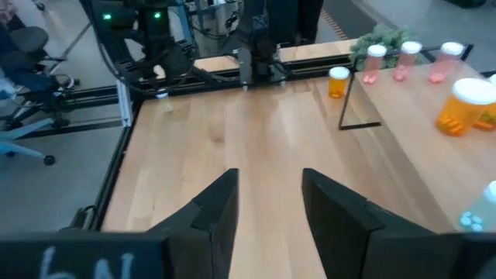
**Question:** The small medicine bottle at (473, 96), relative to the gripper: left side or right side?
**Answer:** Right.

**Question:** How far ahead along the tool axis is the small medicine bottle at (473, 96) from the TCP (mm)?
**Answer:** 202 mm.

